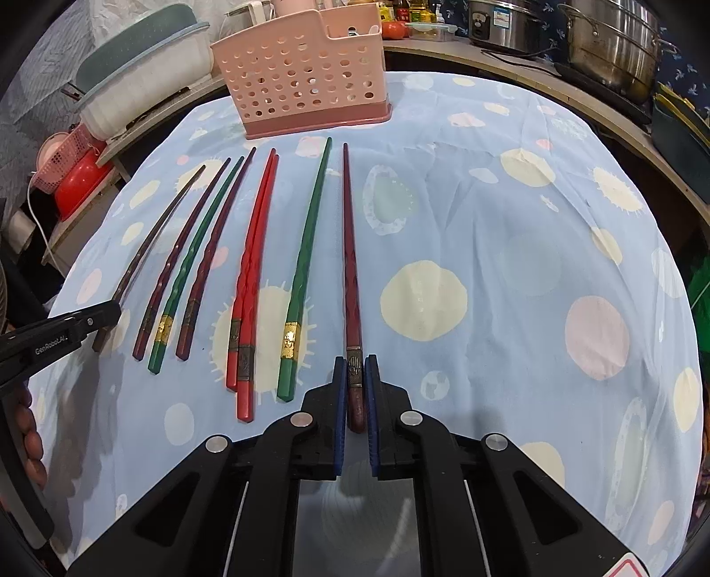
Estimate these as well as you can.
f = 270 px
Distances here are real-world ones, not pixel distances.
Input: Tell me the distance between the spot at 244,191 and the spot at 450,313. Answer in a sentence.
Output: I get 19.9 centimetres.
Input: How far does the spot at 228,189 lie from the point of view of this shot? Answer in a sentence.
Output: That's 22.6 centimetres.
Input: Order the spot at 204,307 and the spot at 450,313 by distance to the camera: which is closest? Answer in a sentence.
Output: That would be the spot at 450,313.
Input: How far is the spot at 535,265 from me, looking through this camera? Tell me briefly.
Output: Estimated at 13.8 centimetres.
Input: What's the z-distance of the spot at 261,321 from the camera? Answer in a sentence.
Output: It's 14.8 centimetres away.
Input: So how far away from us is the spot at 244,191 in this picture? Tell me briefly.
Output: 21.8 centimetres from the camera.
